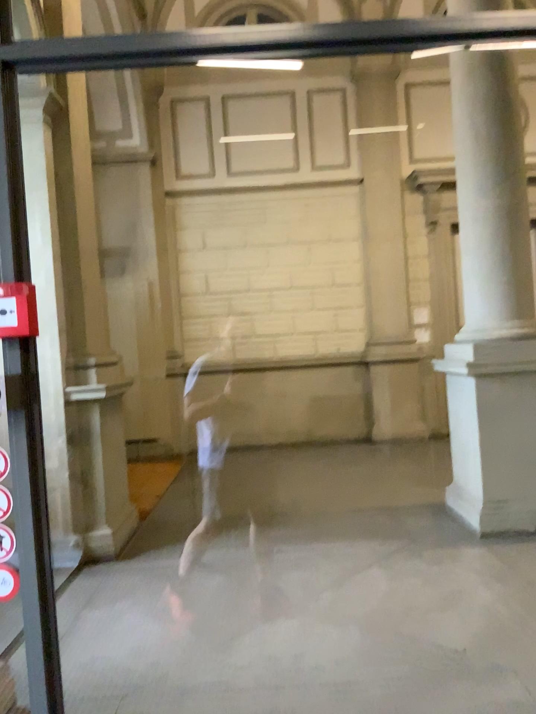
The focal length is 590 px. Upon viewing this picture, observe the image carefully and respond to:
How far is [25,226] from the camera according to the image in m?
1.55

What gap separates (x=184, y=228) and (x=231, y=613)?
2.60m

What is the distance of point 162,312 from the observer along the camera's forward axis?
63.1 inches

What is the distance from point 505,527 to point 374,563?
111 cm

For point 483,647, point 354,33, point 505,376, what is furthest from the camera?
point 505,376

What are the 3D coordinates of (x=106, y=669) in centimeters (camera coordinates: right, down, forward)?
(-81, 156, 294)

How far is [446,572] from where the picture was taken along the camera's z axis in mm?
3752

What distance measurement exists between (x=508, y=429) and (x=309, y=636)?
2.28 metres

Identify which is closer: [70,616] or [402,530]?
[70,616]

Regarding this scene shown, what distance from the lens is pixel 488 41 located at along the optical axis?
156cm

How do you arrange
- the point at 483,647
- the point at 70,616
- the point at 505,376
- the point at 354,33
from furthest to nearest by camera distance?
the point at 505,376
the point at 70,616
the point at 483,647
the point at 354,33

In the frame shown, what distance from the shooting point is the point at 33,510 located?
155 centimetres

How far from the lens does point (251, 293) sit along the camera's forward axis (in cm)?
158

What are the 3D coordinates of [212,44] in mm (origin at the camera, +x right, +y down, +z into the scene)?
(-147, -804, 1539)

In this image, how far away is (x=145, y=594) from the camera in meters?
3.77

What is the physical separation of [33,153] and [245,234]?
0.60m

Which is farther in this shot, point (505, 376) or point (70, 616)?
point (505, 376)

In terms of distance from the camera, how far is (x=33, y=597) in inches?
61.5

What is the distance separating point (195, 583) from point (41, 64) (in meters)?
3.26

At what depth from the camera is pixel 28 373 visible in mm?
1559

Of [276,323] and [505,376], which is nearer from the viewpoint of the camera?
[276,323]

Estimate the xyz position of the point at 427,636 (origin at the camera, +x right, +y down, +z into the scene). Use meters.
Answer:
(0.80, 1.42, 3.00)

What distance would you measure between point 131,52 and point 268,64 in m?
0.36
